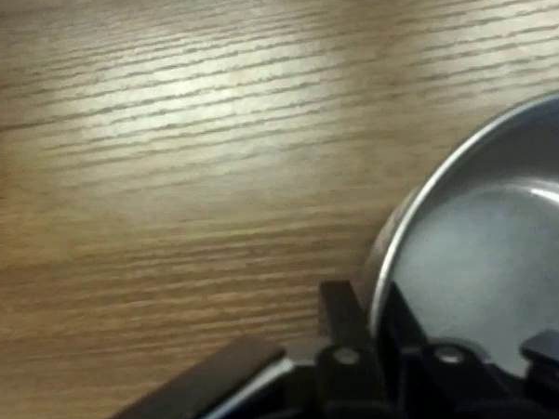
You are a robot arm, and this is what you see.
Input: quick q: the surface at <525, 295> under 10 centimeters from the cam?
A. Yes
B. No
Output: B
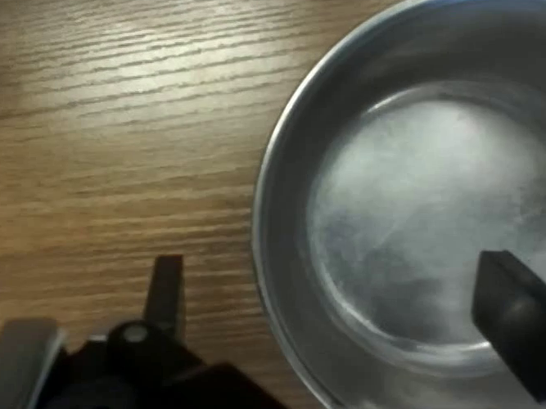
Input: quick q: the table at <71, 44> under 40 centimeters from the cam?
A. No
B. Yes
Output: B
